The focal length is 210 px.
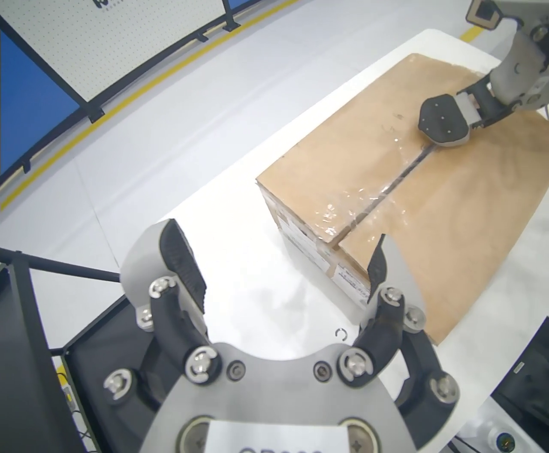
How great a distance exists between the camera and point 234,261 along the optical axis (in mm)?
381

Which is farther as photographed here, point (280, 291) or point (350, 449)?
point (280, 291)

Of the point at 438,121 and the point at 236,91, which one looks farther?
the point at 236,91

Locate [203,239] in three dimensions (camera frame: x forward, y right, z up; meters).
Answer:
(0.406, -0.151, -0.026)

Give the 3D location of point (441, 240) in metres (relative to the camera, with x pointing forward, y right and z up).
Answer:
(0.183, 0.148, -0.013)

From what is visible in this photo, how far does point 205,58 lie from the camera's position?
1717 millimetres

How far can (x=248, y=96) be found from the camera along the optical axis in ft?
4.829

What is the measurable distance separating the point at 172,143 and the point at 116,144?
0.505 meters

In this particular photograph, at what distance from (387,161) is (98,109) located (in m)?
2.446

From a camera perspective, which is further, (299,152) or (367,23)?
(367,23)

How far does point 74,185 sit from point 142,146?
59.2 centimetres

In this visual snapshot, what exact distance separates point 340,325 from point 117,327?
2.214ft

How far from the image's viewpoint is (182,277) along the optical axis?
3.49 inches

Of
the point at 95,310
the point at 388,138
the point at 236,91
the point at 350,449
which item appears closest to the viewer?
the point at 350,449

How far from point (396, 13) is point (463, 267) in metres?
2.542

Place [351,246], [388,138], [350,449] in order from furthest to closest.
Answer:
[388,138], [351,246], [350,449]

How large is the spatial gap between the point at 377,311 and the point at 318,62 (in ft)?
6.305

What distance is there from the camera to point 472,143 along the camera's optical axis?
208 millimetres

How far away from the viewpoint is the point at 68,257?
122.7cm

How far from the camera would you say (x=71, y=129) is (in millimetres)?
1676

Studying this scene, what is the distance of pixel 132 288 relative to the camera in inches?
3.08

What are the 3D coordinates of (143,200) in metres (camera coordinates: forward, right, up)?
(1.290, -0.875, 0.169)

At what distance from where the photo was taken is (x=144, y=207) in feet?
4.169
